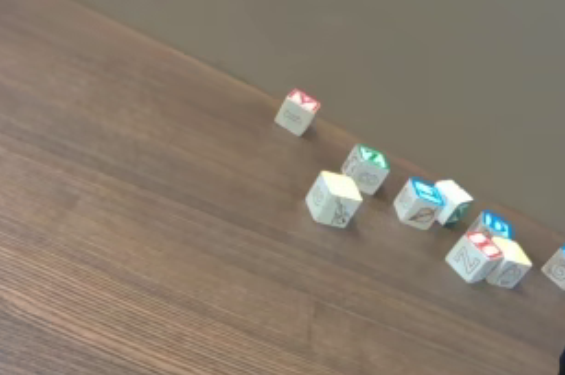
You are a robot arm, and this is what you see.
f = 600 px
(1) Were this image turned on its side counterclockwise, would the animal cube near (x=334, y=197) be shown below or above the airplane cube near (x=420, y=199)?
Solution: below
(2) Is this statement false or true: the animal cube near (x=334, y=197) is not to the right of the airplane cube near (x=420, y=199)?
Solution: true
